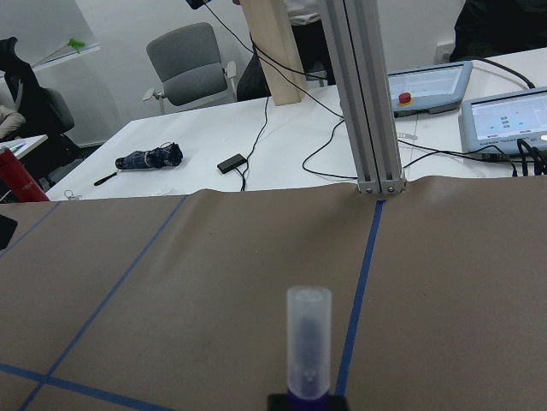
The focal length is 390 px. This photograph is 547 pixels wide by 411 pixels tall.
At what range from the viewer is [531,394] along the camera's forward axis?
0.338 metres

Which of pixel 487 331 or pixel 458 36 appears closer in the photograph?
pixel 487 331

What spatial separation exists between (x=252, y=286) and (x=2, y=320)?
0.463 meters

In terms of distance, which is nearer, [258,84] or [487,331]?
[487,331]

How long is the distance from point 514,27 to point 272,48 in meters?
0.761

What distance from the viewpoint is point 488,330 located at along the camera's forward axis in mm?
393

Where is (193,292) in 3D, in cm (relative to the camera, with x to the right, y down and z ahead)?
(-11.7, 12.9, 57.4)

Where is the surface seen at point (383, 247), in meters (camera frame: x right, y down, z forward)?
(0.146, 0.057, 0.525)

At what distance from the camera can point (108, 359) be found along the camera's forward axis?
526mm

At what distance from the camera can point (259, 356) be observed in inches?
17.91

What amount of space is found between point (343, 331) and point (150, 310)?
28.8 centimetres

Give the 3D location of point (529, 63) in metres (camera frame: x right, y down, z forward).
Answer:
(0.641, -0.351, 0.984)

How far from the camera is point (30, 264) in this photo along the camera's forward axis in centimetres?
79.4

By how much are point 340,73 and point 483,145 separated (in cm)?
39.5

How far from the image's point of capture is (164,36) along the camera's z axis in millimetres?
2464

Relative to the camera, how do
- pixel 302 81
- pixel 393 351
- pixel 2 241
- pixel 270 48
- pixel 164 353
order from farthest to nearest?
pixel 302 81 > pixel 270 48 > pixel 164 353 > pixel 393 351 > pixel 2 241

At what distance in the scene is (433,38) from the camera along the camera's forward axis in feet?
7.219

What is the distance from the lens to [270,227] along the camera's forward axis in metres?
0.637

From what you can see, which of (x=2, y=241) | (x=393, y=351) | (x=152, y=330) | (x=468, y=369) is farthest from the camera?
(x=152, y=330)

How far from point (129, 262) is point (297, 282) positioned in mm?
326

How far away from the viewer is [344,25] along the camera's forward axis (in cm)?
46.9

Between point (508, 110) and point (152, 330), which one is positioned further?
point (508, 110)

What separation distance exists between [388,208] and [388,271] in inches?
4.76
